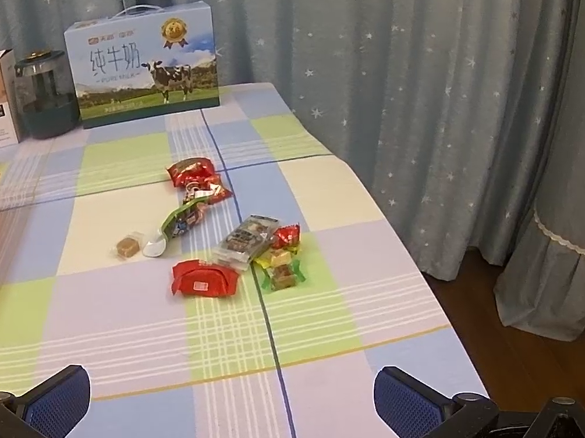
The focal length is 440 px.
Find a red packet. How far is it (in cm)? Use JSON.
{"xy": [203, 278], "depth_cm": 42.0}
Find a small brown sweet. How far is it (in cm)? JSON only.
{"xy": [127, 246], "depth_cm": 48.2}
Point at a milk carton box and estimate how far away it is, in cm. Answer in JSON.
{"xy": [144, 71], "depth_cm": 74.7}
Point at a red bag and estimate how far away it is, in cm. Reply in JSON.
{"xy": [191, 173], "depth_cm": 57.9}
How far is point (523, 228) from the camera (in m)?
1.260
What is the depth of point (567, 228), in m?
1.009
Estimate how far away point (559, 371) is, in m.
1.127
